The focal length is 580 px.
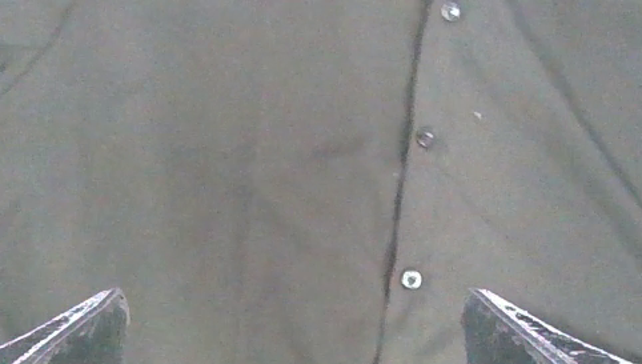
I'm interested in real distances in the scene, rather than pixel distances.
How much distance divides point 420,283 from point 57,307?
0.23 meters

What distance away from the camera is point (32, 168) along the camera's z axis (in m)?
0.34

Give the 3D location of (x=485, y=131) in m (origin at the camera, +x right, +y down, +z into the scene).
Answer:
(0.112, -0.034, 0.402)

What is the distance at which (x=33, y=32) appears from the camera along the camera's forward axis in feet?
1.15

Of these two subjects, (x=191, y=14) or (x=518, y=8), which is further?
(x=518, y=8)

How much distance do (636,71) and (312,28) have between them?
0.24 meters

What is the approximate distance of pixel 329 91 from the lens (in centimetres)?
38.2

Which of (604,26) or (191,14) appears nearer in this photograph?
(191,14)

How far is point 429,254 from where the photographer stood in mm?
382

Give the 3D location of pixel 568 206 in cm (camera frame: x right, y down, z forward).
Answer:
(17.3, 1.7, 40.9)

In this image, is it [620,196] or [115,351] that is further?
[620,196]

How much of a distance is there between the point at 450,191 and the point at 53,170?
0.25 metres

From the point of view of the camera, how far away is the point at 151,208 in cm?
34.7

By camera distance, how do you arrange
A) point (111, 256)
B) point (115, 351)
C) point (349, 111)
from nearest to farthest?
point (115, 351) < point (111, 256) < point (349, 111)

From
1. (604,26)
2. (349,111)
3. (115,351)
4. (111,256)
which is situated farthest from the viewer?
(604,26)

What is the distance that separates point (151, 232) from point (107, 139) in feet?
0.21

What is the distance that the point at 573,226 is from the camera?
0.41 m

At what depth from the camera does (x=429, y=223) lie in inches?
15.15

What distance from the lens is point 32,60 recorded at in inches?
13.71

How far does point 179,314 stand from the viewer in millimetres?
343

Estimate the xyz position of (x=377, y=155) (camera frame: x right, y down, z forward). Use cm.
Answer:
(3.7, -1.7, 38.3)

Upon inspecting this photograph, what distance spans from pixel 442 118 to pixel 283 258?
0.473ft

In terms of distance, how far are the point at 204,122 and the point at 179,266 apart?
0.09 m
